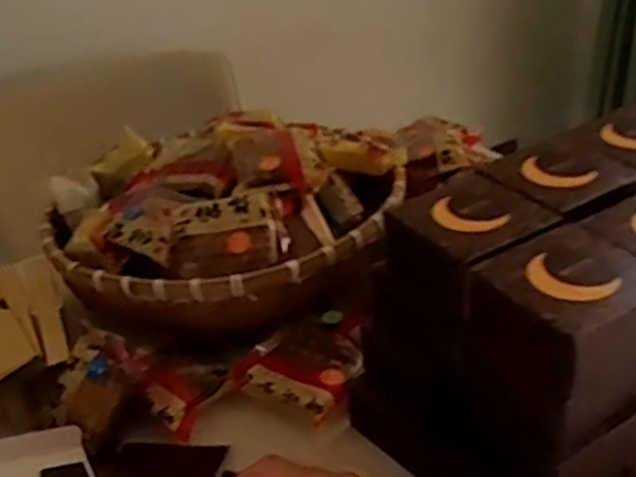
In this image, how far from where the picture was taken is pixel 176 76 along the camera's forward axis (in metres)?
1.172

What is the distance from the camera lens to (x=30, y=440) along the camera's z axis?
0.573 metres

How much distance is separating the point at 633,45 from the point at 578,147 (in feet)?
3.369

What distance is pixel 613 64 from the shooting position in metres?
1.534

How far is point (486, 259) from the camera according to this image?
47.2 centimetres

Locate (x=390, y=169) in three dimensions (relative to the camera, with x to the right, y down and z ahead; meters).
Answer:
(0.072, -0.068, 0.758)

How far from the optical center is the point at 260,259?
636 millimetres

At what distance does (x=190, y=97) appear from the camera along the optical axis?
1.176 m

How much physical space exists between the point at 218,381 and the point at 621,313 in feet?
1.086

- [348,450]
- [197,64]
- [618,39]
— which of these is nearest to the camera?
[348,450]

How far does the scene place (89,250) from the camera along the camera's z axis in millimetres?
684

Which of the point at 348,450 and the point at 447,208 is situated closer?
the point at 447,208

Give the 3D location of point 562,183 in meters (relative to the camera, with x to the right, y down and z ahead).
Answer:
(0.170, -0.038, 0.538)

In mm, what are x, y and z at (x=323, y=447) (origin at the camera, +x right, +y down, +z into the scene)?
(4, 160, 585)

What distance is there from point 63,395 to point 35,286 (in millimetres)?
176

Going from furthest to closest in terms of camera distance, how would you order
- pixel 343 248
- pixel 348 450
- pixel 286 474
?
pixel 343 248 > pixel 348 450 > pixel 286 474

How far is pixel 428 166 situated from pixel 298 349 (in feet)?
0.974

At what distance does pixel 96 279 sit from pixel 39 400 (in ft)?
0.369

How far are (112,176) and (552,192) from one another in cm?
47.0

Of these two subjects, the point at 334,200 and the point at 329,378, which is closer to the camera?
the point at 329,378

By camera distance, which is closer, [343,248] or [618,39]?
[343,248]

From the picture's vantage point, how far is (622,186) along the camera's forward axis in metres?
0.538

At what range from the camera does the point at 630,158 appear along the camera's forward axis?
0.556m
